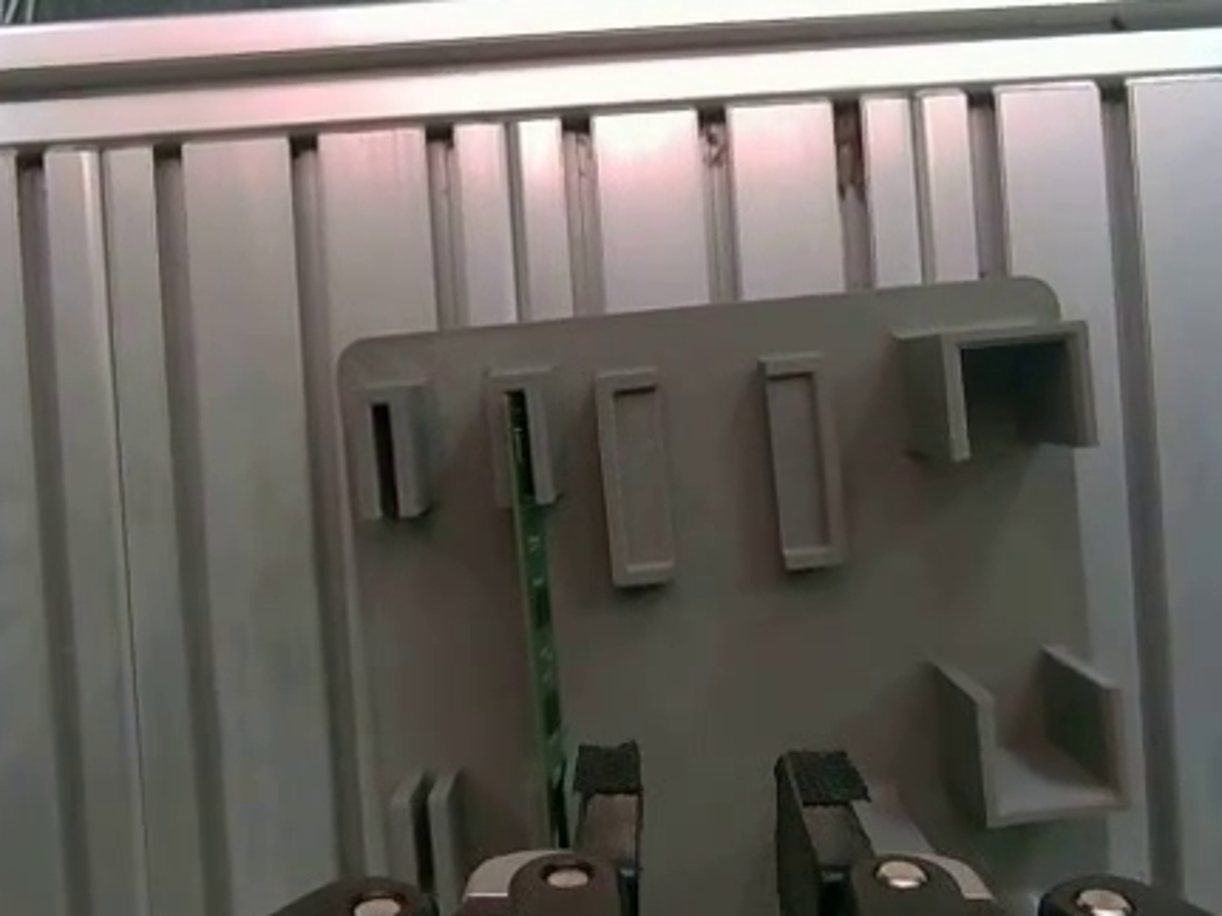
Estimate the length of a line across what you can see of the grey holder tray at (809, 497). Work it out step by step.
Physical size ~ 20.6 cm
Opposite edges: (364, 698), (1084, 634)
Size in pixels = sqrt((1084 - 364)**2 + (698 - 634)**2) = 723 px
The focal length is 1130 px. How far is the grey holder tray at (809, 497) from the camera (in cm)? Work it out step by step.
Depth = focal length * physical size / size in pixels = 1130 * 20.6 / 723 = 32.2 cm
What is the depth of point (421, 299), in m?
0.33
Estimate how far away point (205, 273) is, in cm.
32.5
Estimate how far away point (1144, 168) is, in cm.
33.1
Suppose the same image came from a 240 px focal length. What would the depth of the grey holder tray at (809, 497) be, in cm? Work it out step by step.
Depth = focal length * physical size / size in pixels = 240 * 20.6 / 723 = 6.8 cm
